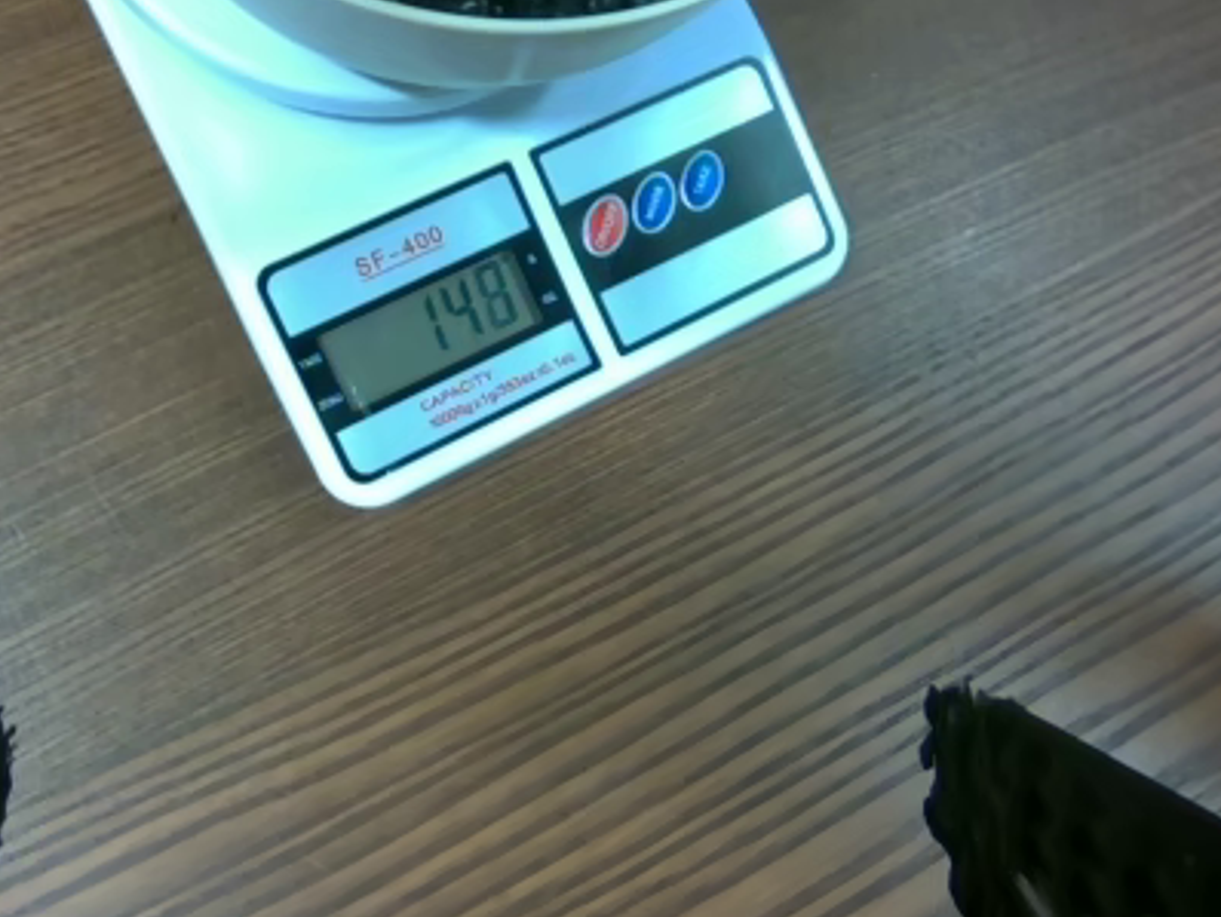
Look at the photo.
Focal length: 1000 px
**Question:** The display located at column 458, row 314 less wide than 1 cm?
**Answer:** no

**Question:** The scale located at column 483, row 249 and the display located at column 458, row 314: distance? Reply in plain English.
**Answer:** Between the scale located at column 483, row 249 and the display located at column 458, row 314, the distance is 1.7 cm.

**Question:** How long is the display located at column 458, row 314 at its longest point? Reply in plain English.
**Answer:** Lengthwise, the display located at column 458, row 314 comes in at around 5.1 cm.

